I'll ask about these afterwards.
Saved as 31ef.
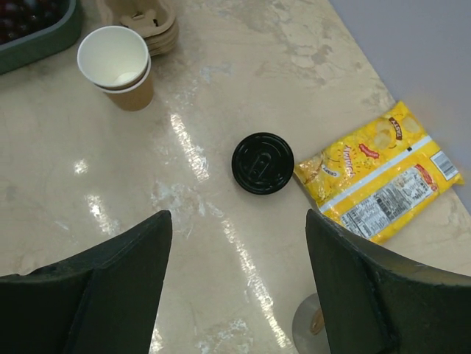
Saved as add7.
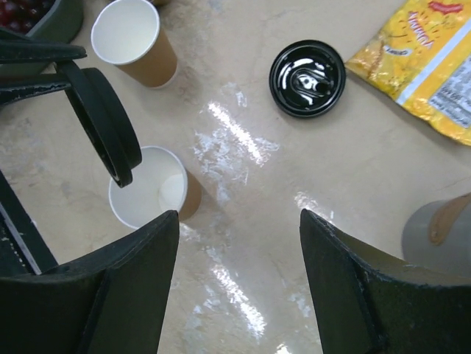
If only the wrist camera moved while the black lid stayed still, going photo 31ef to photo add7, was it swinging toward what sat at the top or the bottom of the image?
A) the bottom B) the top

A

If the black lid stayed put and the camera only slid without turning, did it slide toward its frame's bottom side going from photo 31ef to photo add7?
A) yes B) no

A

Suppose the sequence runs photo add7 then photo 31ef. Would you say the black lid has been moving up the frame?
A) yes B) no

B

